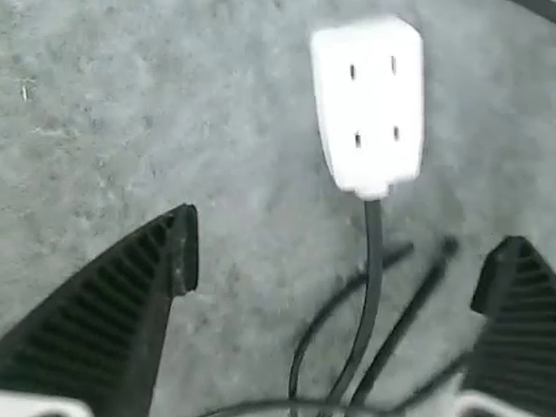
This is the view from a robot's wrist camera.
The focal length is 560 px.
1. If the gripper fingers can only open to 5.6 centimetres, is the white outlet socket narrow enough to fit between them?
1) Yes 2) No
1) Yes
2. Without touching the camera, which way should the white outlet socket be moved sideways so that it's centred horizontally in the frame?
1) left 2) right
1) left
